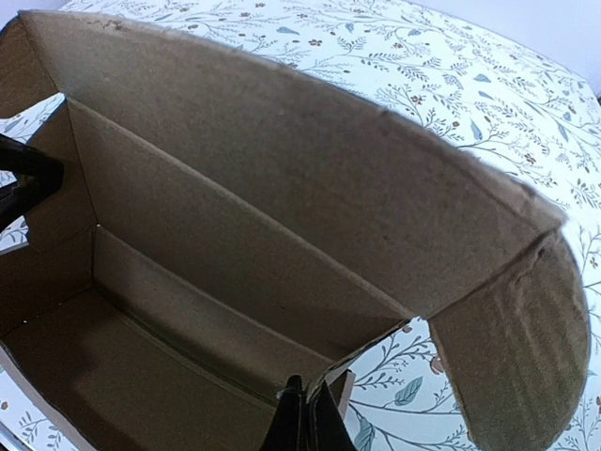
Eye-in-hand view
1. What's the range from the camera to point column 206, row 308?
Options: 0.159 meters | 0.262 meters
0.159 meters
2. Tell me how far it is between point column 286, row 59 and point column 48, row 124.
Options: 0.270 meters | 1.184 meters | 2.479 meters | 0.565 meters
0.270 meters
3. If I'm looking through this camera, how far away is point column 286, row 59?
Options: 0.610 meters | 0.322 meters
0.322 meters
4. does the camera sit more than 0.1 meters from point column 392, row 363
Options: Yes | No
Yes
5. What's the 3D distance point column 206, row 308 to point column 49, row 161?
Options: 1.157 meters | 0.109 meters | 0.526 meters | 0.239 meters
0.109 meters
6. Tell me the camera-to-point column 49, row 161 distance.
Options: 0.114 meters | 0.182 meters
0.114 meters
